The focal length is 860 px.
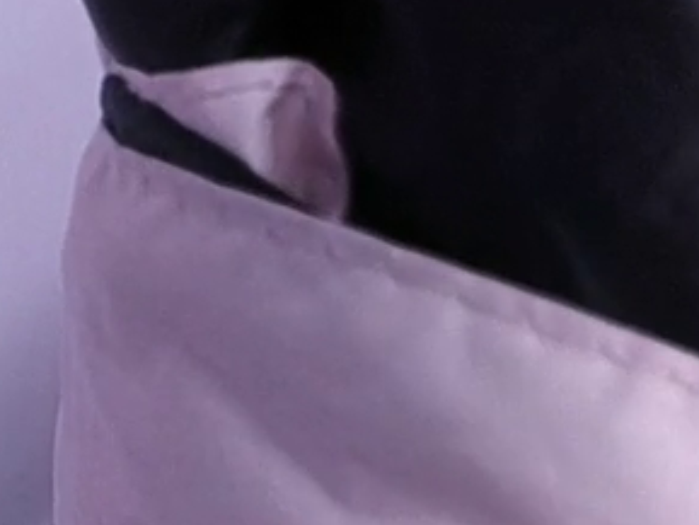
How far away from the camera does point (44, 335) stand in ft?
1.379

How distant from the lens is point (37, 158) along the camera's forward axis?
390 millimetres

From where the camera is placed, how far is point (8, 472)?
426 millimetres

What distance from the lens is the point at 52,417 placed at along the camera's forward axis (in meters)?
0.436
